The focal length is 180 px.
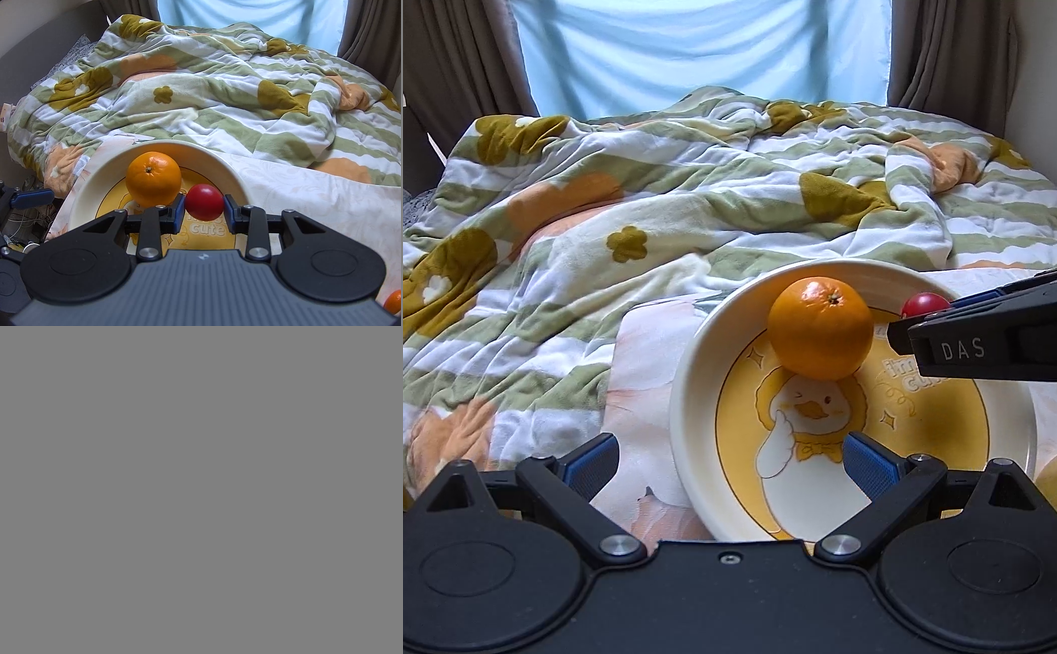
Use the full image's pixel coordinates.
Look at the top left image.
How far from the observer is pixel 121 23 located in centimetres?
70.6

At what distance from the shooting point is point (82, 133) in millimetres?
552

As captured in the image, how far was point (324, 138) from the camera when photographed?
379 millimetres

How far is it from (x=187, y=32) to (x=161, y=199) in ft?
2.844

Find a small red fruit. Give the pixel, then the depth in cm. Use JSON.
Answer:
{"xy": [204, 202], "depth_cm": 12.5}

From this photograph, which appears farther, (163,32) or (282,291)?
(163,32)

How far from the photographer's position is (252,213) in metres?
0.091

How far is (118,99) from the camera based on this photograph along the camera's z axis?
1.931 feet

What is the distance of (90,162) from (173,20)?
1354 millimetres

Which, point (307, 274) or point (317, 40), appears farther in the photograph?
point (317, 40)

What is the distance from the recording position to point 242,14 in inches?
37.76

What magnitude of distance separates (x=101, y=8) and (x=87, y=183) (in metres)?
1.475

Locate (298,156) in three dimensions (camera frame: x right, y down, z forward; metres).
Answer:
(0.210, 0.005, 0.374)

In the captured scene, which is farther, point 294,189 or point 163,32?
point 163,32

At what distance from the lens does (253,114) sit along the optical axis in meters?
0.524

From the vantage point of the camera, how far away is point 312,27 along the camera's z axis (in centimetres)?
85.0

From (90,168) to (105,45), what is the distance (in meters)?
0.801

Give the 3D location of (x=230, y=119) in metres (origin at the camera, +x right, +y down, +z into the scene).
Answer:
(0.076, -0.095, 0.510)
